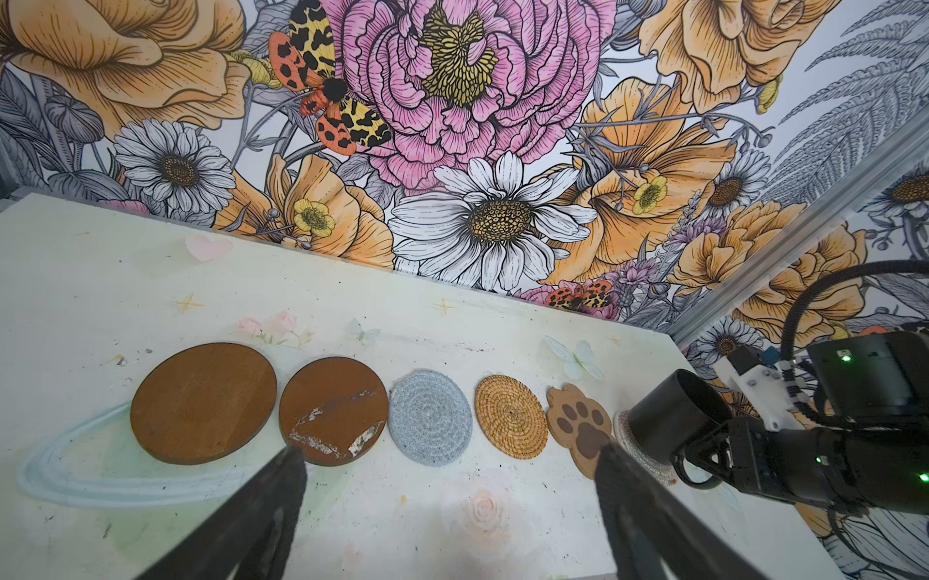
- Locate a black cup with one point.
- [668, 416]
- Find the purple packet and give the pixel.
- I can't spot any purple packet.
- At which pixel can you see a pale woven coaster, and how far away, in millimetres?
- [625, 433], 481 mm
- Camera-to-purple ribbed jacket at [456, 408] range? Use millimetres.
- This photo doesn't show any purple ribbed jacket.
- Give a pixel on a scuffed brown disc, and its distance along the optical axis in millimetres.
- [335, 404], 341 mm
